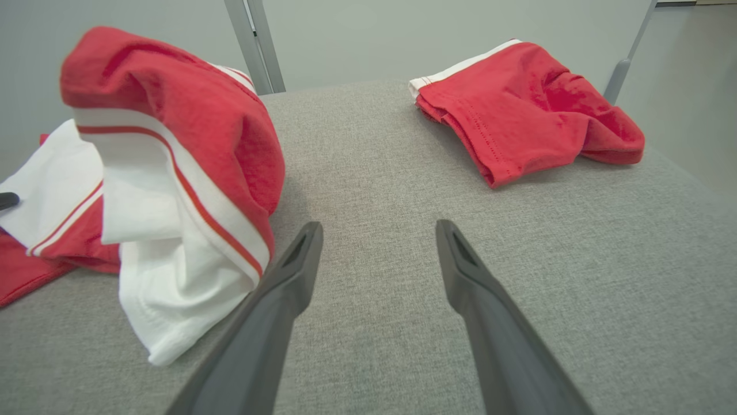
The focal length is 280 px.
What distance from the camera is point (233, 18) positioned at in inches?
22.16

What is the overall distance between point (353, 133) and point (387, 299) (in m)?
0.17

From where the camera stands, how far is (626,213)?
0.634ft

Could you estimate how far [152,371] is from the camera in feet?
0.46

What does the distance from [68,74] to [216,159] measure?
2.62 inches

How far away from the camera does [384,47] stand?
644 mm

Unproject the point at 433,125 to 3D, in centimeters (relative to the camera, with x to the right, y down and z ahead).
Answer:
(6.6, -7.9, 27.7)

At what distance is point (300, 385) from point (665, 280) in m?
0.22

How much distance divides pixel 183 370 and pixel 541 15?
904 mm

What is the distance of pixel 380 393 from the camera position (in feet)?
0.43

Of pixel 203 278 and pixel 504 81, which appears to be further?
pixel 504 81

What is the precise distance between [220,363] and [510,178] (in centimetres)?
20.4

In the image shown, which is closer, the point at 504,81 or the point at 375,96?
the point at 504,81

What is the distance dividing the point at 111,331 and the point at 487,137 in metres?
0.27

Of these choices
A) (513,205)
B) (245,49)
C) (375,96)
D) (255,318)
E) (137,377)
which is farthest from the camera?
(245,49)

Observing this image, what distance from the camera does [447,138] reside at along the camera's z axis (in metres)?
0.26

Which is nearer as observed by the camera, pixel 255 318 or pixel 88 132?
pixel 255 318

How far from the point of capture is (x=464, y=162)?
234 millimetres

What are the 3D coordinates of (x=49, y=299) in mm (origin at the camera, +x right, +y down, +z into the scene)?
(-201, 59, 169)

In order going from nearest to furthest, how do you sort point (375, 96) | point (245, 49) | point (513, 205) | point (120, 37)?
point (120, 37)
point (513, 205)
point (375, 96)
point (245, 49)

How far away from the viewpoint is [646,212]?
194 millimetres

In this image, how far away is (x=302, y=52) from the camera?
626mm

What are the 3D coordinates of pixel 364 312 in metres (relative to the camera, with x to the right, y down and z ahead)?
(-0.001, 0.058, 0.155)
